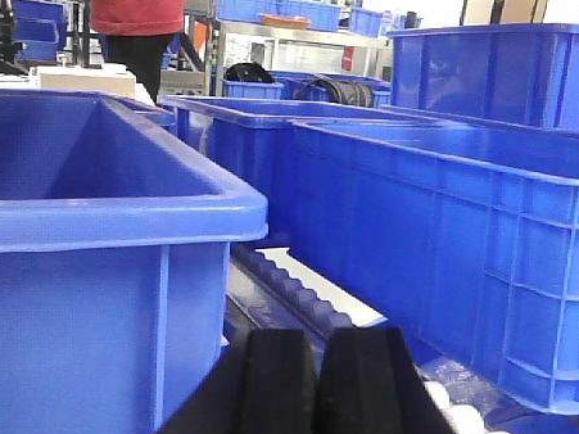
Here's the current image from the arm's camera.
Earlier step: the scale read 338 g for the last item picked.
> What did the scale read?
The scale read 338 g.
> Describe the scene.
Several large blue plastic bins stand close together, with a strip of rollers running between them. Dark gripper fingers reach in from the bottom edge. Behind the bins are a partly visible person and metal shelving holding more blue containers.
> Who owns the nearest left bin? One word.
Unknown
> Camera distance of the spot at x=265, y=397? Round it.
about 0.09 m
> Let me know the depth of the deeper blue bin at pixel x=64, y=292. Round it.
about 0.25 m
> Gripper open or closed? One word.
Closed
